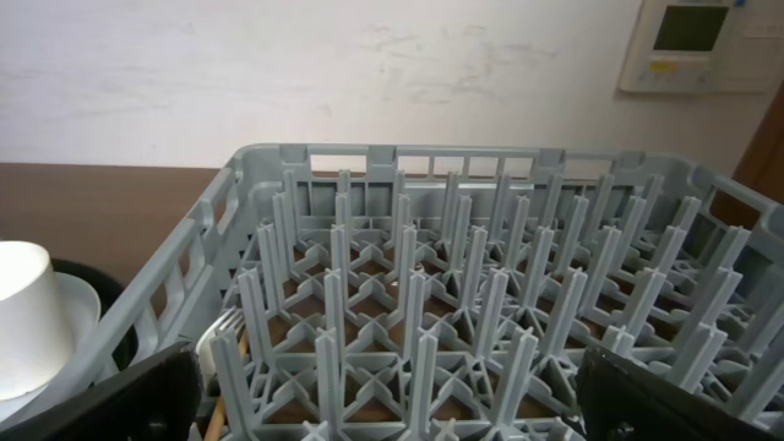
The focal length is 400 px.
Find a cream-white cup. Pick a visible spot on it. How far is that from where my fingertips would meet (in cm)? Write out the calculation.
Where the fingertips would meet: at (387, 365), depth ≈ 9.5 cm
Cream-white cup: at (37, 337), depth ≈ 25.0 cm
Ahead = object depth - fingertip depth = 25.0 - 9.5 = 15.5 cm
Right of the fingertips ≈ -22.3 cm
Down from the fingertips ≈ 4.0 cm
Total distance = √(ahead² + right² + down²) = √(15.5² + (-22.3)² + 4.0²) = 27.5 cm
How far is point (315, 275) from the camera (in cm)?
39.5
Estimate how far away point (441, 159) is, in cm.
60.6
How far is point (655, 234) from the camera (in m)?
0.456
